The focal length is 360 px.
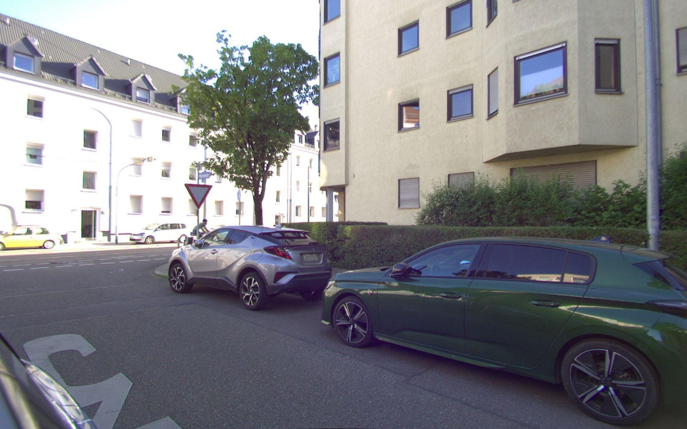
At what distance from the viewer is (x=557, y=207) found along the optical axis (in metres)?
7.67

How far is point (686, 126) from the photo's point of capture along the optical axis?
7825mm

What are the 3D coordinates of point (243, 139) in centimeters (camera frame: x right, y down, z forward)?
(-435, -328, 1641)

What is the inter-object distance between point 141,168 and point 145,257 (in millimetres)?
15934

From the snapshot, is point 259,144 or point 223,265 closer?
point 223,265

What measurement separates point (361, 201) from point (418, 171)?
268cm

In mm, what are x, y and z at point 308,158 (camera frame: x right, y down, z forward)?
(-3801, -6908, 46284)

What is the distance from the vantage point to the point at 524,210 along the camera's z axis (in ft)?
27.2

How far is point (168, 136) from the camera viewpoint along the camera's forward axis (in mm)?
32073

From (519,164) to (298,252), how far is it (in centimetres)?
719

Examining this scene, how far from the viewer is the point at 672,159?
21.6 feet

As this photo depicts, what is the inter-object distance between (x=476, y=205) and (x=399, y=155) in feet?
14.0

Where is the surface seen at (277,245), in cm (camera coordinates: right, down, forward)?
(-110, 55, 643)

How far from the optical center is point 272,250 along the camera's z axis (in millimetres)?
5940

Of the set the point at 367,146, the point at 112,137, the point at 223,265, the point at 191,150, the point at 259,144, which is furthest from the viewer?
the point at 191,150

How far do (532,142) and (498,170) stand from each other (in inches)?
64.8

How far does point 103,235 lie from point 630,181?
1231 inches

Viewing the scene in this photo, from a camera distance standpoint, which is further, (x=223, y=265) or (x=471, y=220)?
(x=471, y=220)

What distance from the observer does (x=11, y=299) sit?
7024 millimetres

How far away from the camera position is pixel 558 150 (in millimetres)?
9096

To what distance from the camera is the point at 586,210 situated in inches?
293

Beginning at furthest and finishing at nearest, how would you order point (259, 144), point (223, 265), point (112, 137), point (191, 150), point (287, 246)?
point (191, 150), point (112, 137), point (259, 144), point (223, 265), point (287, 246)

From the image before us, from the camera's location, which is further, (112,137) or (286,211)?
(286,211)
